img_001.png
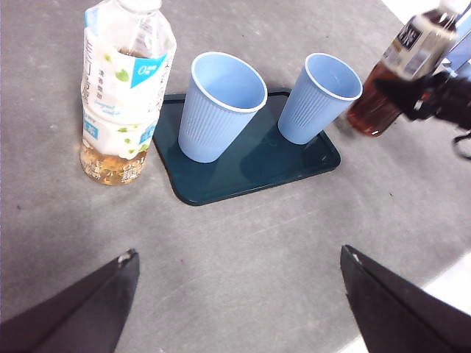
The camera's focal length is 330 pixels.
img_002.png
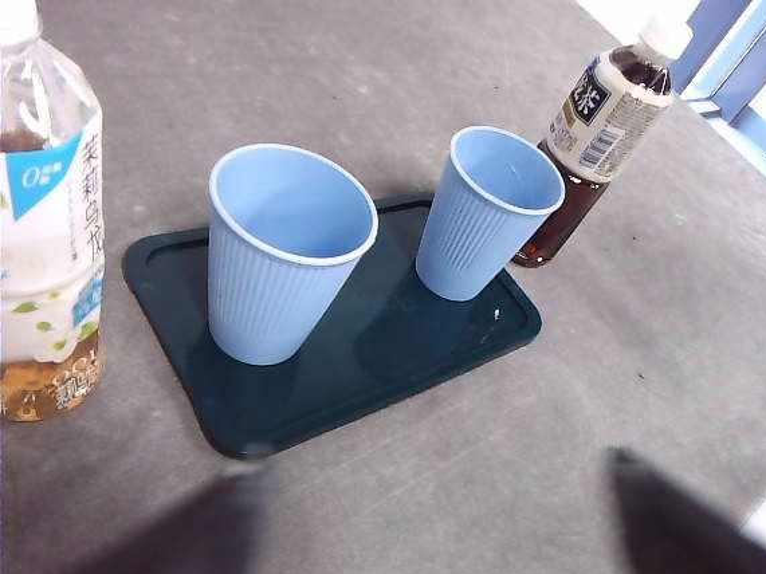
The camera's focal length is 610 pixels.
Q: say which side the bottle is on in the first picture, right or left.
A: left
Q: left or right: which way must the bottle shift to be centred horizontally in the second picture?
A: right
